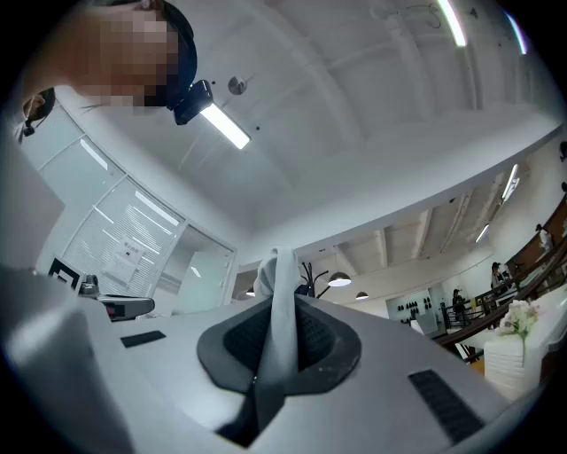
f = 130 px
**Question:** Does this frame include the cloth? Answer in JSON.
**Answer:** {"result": true}

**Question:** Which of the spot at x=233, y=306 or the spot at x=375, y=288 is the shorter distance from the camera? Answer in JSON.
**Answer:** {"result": "spot at x=233, y=306"}

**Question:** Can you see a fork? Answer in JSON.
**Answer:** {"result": false}

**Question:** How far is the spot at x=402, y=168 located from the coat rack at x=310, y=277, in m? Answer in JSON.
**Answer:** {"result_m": 1.75}

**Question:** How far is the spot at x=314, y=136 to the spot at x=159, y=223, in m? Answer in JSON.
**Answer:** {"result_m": 2.75}

